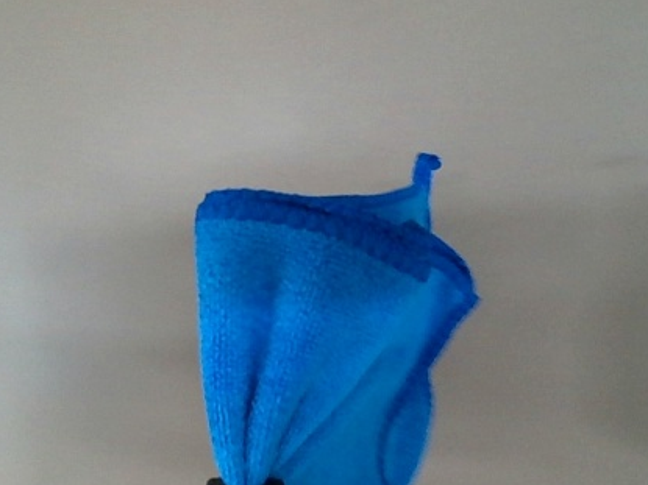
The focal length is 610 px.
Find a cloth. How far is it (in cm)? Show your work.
Location: (334, 298)
Edges: (204, 377), (428, 369)
Size in pixels = √((428 - 204)² + (377 - 369)²) = 224 px
True size ≈ 5.9 cm
Depth = focal length · true size / size in pixels = 610 · 5.9 / 224 = 16.1 cm
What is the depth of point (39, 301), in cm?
65.5
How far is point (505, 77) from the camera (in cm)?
34.7
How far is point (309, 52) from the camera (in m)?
0.415
